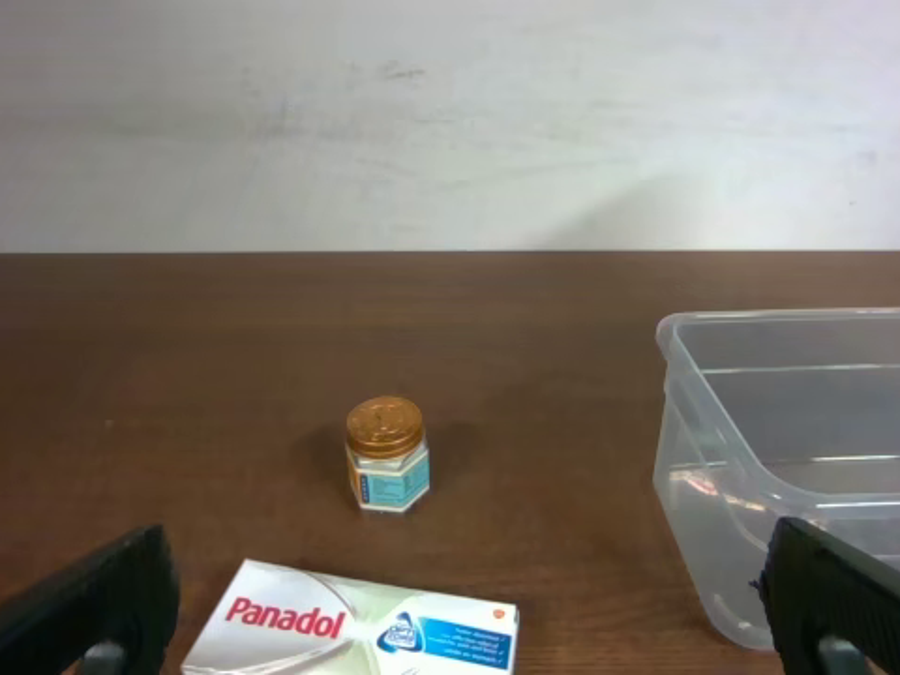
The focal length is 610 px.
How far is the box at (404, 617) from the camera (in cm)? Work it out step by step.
Real size ≈ 12.2 cm
Endpoints: (210, 617), (516, 617)
Size in pixels = 516 − 210 = 306 px
Distance = focal length × real size ÷ size in pixels = 610 × 12.2 ÷ 306 = 24.3 cm
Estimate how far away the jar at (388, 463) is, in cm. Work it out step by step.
Real size ≈ 6.0 cm
Endpoints: (388, 396), (388, 510)
Size in pixels = 510 − 396 = 114 px
Distance = focal length × real size ÷ size in pixels = 610 × 6.0 ÷ 114 = 32.1 cm
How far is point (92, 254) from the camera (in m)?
0.617
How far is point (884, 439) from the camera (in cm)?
35.9
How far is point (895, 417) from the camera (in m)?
0.351
